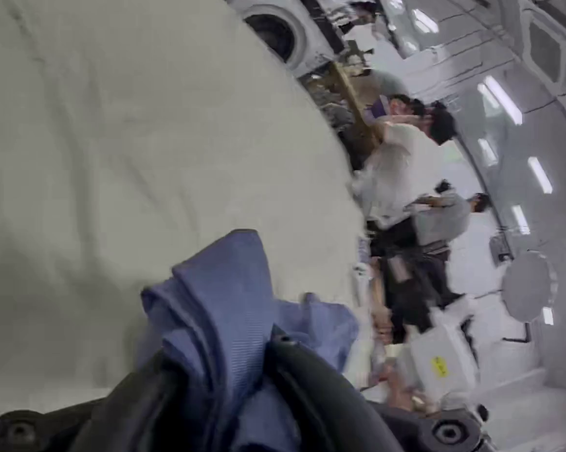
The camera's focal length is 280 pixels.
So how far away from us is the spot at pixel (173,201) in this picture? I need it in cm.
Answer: 29.1 centimetres
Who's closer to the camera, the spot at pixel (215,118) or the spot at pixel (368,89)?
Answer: the spot at pixel (215,118)
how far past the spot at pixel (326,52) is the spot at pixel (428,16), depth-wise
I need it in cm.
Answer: 427.2 centimetres
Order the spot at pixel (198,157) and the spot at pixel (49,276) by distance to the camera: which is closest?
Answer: the spot at pixel (49,276)
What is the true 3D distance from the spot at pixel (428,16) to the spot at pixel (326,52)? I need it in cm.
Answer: 748.5 centimetres
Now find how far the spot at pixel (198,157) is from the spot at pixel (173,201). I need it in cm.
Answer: 9.0 centimetres
